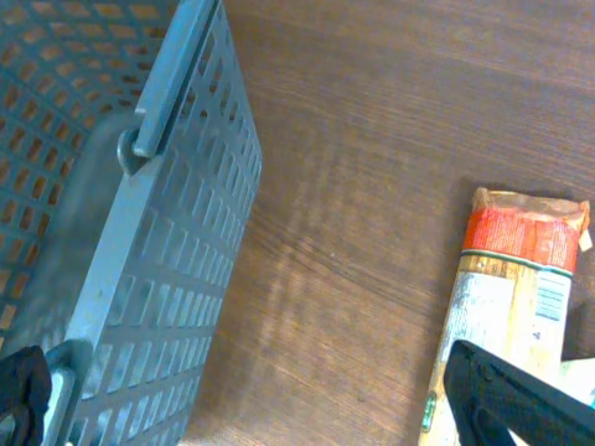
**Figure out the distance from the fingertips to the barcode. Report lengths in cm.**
That's about 34.2 cm.

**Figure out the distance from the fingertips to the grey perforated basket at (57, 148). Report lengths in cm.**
That's about 42.6 cm.

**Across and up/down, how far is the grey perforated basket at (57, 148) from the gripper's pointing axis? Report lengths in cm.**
Go 21.4 cm left and 4.8 cm down.

